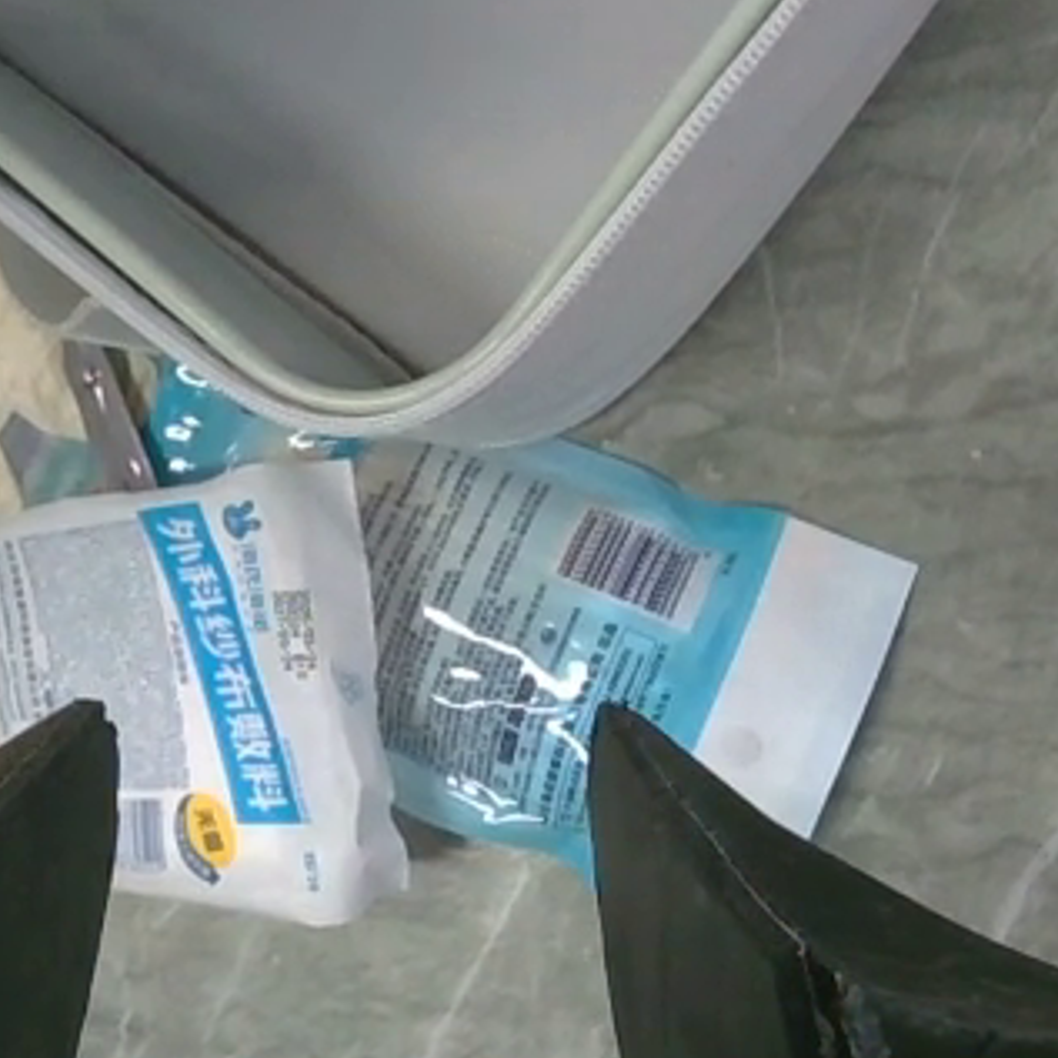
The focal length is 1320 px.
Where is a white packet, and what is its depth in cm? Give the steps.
Position in the image: (205, 609)
Edge pixels: (149, 496), (212, 902)
Apparent size = sqrt((212 - 149)**2 + (902 - 496)**2) = 411 px
True size ~ 9.0 cm
Depth = focal length * true size / apparent size = 1320 * 9.0 / 411 = 28.9 cm
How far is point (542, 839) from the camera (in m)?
0.282
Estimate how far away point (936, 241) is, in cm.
26.2
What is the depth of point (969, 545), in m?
0.262
